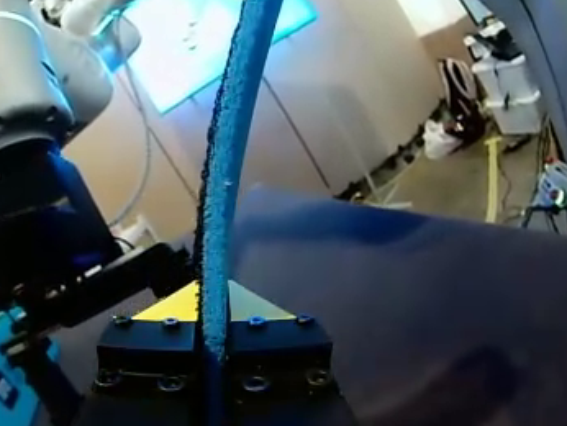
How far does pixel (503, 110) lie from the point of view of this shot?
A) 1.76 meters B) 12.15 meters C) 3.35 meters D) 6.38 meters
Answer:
A
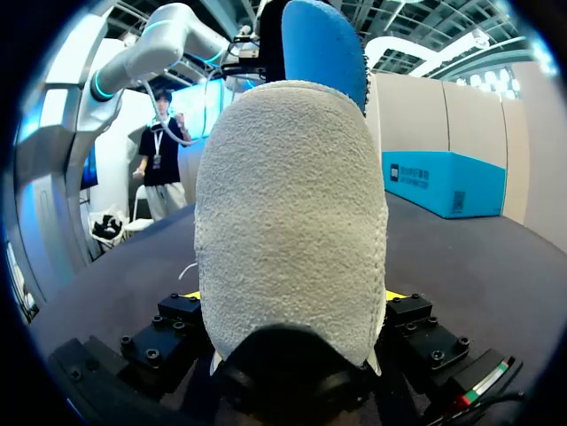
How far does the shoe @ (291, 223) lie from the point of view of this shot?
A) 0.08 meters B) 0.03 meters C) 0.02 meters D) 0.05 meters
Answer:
D
